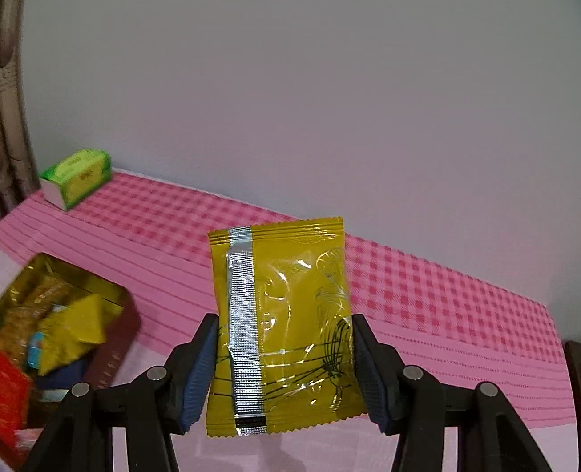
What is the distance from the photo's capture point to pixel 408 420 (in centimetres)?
5.4

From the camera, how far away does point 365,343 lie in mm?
90

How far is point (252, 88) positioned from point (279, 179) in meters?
0.154

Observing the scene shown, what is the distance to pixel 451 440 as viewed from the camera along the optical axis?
20.5cm

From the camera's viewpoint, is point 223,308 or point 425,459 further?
point 223,308

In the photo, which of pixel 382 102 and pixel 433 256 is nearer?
pixel 382 102

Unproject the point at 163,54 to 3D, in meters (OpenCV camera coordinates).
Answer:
(-0.207, -0.305, 0.347)

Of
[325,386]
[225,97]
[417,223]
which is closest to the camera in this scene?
[325,386]

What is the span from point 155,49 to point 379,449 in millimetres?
631

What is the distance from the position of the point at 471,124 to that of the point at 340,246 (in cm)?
33.2

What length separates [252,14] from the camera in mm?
290

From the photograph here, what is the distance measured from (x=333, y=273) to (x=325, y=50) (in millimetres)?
324

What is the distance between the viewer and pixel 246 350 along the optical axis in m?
0.101

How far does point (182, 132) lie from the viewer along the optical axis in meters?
0.429

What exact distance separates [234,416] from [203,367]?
0.025m

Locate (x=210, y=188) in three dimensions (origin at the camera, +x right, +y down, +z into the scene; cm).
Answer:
(-14.6, -8.8, 48.3)

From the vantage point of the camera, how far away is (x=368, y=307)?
34.4 centimetres

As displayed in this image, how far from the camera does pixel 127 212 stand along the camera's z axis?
405 mm

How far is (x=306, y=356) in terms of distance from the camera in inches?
4.02

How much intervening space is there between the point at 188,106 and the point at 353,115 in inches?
10.39

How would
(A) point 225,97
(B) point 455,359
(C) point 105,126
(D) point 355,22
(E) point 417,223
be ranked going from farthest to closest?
(C) point 105,126, (E) point 417,223, (A) point 225,97, (B) point 455,359, (D) point 355,22

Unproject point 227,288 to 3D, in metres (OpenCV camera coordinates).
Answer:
(-0.027, 0.022, 0.114)

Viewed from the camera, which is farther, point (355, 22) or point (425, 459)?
point (355, 22)
